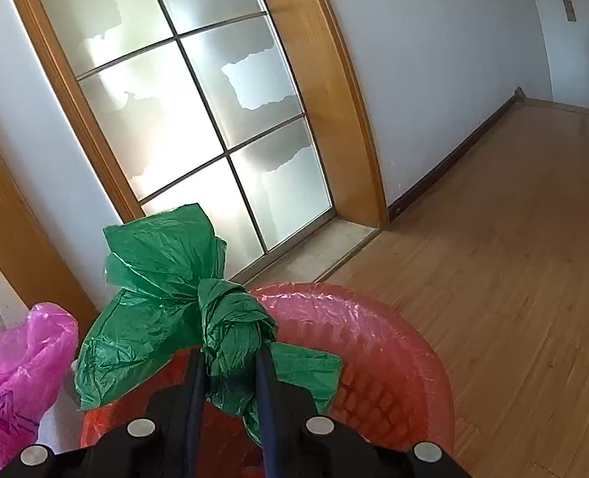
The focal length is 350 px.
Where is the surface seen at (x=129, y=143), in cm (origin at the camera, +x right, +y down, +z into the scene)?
(-56.2, -34.9, 111.4)

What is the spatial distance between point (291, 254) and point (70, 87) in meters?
1.21

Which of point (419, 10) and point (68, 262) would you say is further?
point (419, 10)

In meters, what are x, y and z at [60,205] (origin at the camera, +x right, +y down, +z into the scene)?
(-0.593, -0.099, 0.764)

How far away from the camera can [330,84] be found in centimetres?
137.0

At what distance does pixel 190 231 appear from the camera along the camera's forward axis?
0.527 ft

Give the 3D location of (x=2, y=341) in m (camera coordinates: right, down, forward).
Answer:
(-0.170, 0.058, 0.150)

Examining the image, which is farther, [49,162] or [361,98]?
[361,98]

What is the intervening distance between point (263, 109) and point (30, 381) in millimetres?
1457

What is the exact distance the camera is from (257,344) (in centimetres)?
12.0

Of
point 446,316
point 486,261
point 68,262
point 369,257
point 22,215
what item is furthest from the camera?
point 369,257

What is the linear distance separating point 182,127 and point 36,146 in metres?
0.61

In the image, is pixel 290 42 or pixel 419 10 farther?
pixel 419 10

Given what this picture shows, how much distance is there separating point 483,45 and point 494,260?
1925 millimetres

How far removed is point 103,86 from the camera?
3.278ft

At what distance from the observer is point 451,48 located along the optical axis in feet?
5.96

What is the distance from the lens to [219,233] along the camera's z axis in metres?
1.45

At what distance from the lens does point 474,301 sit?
113.0cm

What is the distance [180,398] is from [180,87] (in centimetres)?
131.3

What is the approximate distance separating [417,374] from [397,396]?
0.224 feet

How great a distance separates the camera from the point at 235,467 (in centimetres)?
37.0

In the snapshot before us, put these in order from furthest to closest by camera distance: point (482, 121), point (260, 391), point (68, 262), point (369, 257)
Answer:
point (482, 121) > point (369, 257) > point (68, 262) > point (260, 391)

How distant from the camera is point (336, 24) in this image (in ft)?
3.94
